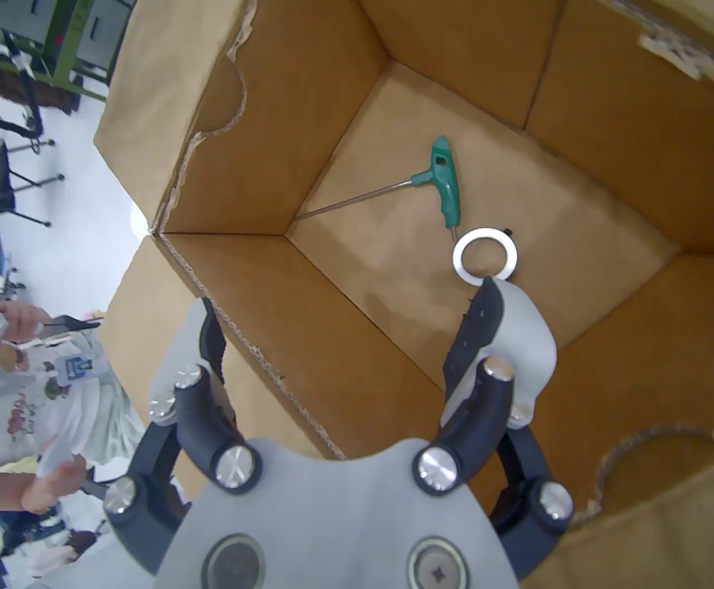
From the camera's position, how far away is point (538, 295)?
0.720 feet

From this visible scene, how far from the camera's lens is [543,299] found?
0.714 feet

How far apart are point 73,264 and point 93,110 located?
112.6 cm

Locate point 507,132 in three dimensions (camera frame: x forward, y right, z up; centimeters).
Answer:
(21.5, 13.5, 12.6)

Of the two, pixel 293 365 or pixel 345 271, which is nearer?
pixel 293 365

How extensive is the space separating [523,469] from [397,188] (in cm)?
24.4

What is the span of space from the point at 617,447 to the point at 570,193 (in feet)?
0.600

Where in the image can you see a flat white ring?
[485, 254]

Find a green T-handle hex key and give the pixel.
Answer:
(447, 184)

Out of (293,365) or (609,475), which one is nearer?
(609,475)

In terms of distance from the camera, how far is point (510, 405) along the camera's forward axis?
6.9 cm

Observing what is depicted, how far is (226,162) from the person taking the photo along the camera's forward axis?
21.6 centimetres

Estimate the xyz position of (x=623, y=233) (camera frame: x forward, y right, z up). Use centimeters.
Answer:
(18.7, 21.3, 3.7)

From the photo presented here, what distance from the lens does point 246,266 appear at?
0.253 m

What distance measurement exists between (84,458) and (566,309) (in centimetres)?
106.1

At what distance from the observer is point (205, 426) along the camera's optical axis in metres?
0.066

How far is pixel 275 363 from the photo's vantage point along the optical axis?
189 millimetres

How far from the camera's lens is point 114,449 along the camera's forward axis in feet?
2.189

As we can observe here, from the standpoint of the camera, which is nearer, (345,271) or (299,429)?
(299,429)
